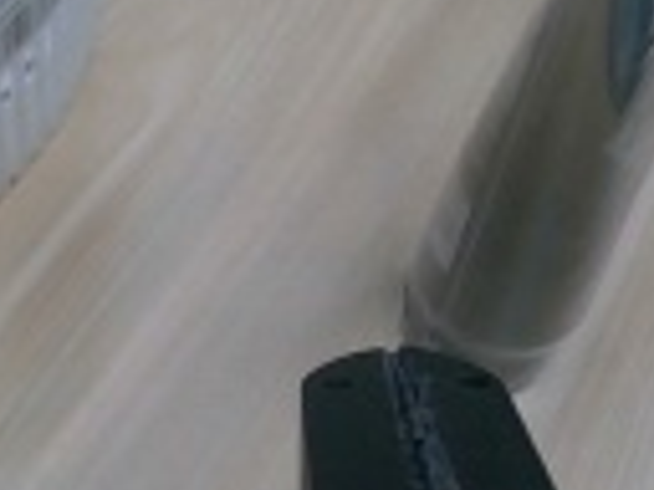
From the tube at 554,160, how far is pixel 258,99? Somewhere around 0.120 m.
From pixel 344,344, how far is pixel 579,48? Somewhere around 0.102 m.
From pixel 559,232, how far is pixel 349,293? Somewhere around 0.071 m.
